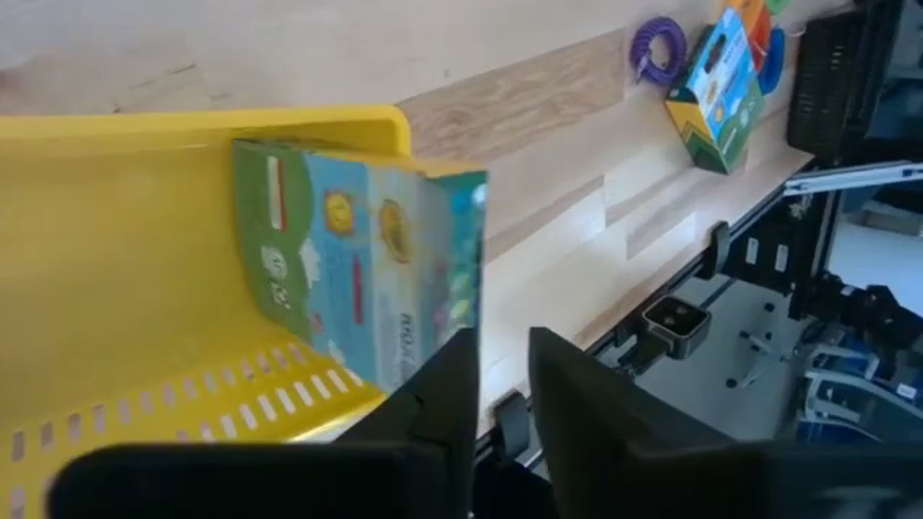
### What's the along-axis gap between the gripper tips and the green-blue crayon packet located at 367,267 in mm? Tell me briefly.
25 mm or so.

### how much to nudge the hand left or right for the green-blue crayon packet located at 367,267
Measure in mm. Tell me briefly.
37 mm left, roughly.

